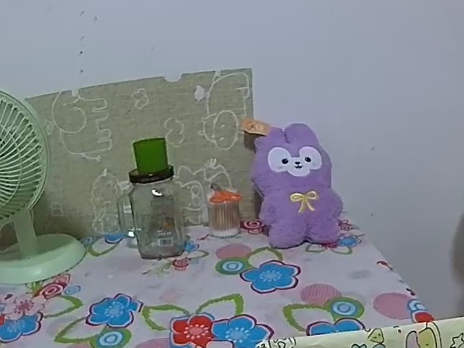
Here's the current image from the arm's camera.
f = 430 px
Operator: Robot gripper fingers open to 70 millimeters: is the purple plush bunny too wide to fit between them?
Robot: Yes
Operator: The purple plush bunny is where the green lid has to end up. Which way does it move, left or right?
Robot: Right
